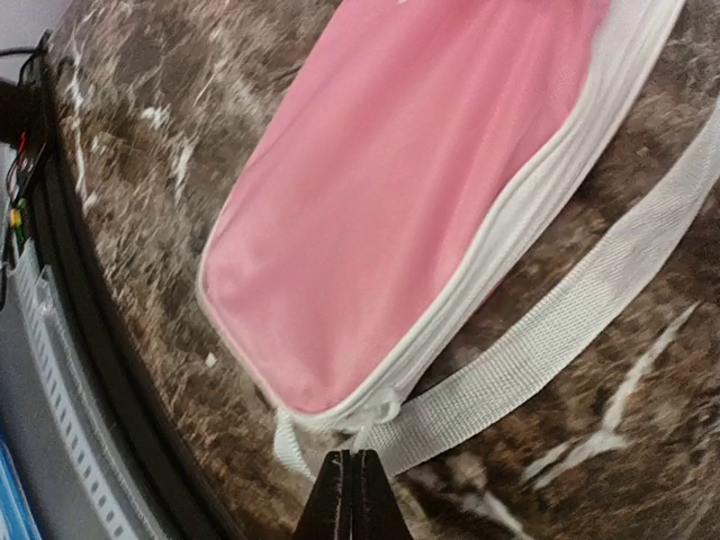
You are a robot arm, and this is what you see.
range to pixel (x=45, y=134): 24.3 cm
range to pixel (x=266, y=39): 15.1 cm
range to pixel (x=515, y=280): 10.2 cm
